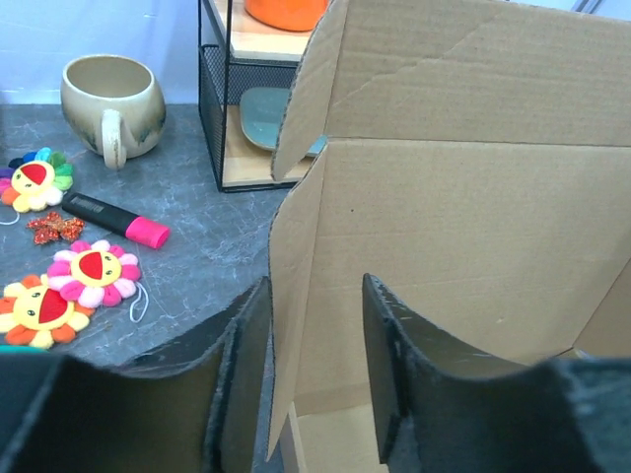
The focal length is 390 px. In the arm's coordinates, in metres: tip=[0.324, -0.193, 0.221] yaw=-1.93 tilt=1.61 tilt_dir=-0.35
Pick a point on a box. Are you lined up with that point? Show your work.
Box: at (467, 182)
Where the gripper would land if lowered straight down: (260, 435)
Error right in the image ≈ 0.076 m
Error up in the image ≈ 0.066 m
Image right, in the arm's axes = (cos(yaw), sin(yaw)) = (cos(-1.93), sin(-1.93)) = (-0.352, -0.936)
Image up, in the arm's axes = (-sin(yaw), cos(yaw)) = (0.936, -0.352)
Move = error right × image right + error up × image up = 0.076 × (-0.352, -0.936) + 0.066 × (0.936, -0.352) = (0.035, -0.094) m
New position = tip + move = (0.324, -0.193) + (0.035, -0.094) = (0.359, -0.287) m
Length of the move = √(0.035² + (-0.094)²) = 0.100 m
Lined up (within 0.02 m)? 0.100 ≥ 0.02, so no
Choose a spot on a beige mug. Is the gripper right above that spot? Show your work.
Beige mug: at (112, 101)
Where the gripper would land if lowered straight down: (260, 435)
Error right in the image ≈ -0.181 m
Error up in the image ≈ 0.264 m
Image right, in the arm's axes = (cos(yaw), sin(yaw)) = (cos(-1.93), sin(-1.93)) = (-0.352, -0.936)
Image up, in the arm's axes = (-sin(yaw), cos(yaw)) = (0.936, -0.352)
Move = error right × image right + error up × image up = -0.181 × (-0.352, -0.936) + 0.264 × (0.936, -0.352) = (0.311, 0.076) m
New position = tip + move = (0.324, -0.193) + (0.311, 0.076) = (0.635, -0.117) m
Length of the move = √(0.311² + 0.076²) = 0.320 m
Lined up (within 0.02 m)? 0.320 ≥ 0.02, so no
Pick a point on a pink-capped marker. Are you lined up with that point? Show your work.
Pink-capped marker: at (110, 217)
Where the gripper would land if lowered straight down: (260, 435)
Error right in the image ≈ -0.167 m
Error up in the image ≈ 0.182 m
Image right, in the arm's axes = (cos(yaw), sin(yaw)) = (cos(-1.93), sin(-1.93)) = (-0.352, -0.936)
Image up, in the arm's axes = (-sin(yaw), cos(yaw)) = (0.936, -0.352)
Move = error right × image right + error up × image up = -0.167 × (-0.352, -0.936) + 0.182 × (0.936, -0.352) = (0.229, 0.092) m
New position = tip + move = (0.324, -0.193) + (0.229, 0.092) = (0.553, -0.101) m
Length of the move = √(0.229² + 0.092²) = 0.247 m
Lined up (within 0.02 m)? 0.247 ≥ 0.02, so no
